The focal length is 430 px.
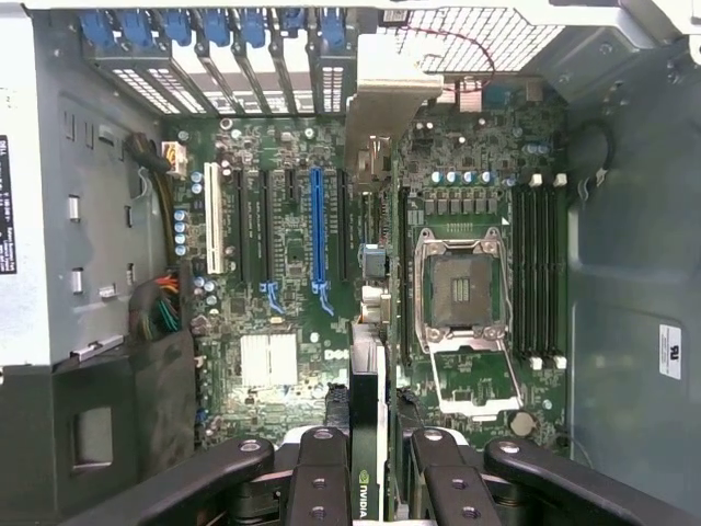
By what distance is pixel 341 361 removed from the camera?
1.162 ft

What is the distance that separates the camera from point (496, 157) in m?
0.35

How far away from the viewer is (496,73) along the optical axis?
316mm

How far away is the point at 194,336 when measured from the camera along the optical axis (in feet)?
1.14

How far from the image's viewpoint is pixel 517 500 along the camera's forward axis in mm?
93

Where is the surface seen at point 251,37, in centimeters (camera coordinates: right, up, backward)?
(-5.2, 12.2, -22.8)

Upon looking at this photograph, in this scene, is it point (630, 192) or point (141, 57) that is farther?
point (630, 192)

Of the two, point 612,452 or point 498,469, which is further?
point 612,452

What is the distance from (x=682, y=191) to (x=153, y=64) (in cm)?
30.8

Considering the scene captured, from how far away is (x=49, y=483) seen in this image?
0.671 feet

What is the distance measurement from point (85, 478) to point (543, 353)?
0.32 meters

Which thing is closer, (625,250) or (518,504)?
(518,504)

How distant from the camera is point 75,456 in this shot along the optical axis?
0.21 metres

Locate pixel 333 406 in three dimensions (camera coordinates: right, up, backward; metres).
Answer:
(-0.005, -0.044, -0.136)

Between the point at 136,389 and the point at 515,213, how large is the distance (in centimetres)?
30.1

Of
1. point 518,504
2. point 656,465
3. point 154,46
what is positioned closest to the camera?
point 518,504

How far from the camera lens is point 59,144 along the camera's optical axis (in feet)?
0.70

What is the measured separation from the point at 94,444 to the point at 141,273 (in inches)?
4.78

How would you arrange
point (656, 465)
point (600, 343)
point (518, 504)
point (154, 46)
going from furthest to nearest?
point (600, 343), point (656, 465), point (154, 46), point (518, 504)

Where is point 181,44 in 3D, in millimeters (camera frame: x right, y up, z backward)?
(-90, 120, -229)

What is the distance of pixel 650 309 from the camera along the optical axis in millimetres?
269

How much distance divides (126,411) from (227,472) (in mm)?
177

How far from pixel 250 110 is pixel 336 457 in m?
0.29
